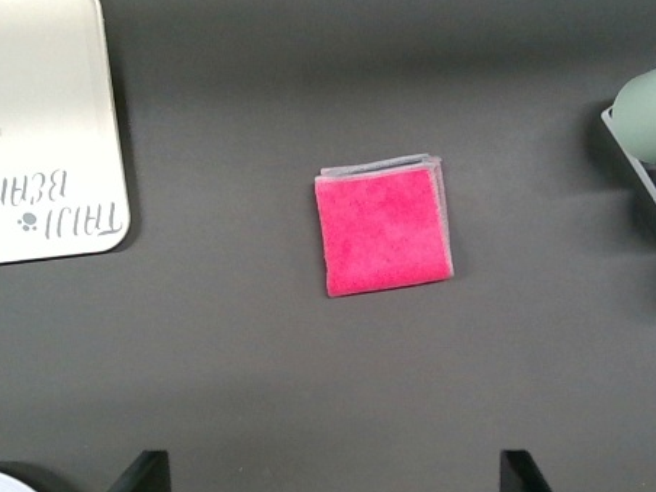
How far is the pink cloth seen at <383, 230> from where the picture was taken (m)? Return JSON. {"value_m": 0.531}
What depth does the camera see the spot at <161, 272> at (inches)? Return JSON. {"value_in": 22.5}
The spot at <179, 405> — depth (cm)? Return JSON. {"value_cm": 57.1}
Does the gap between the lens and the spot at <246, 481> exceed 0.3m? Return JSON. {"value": true}
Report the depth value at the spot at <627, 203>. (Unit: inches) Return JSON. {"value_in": 20.8}
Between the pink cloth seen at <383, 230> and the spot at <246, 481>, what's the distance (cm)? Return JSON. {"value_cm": 29.1}
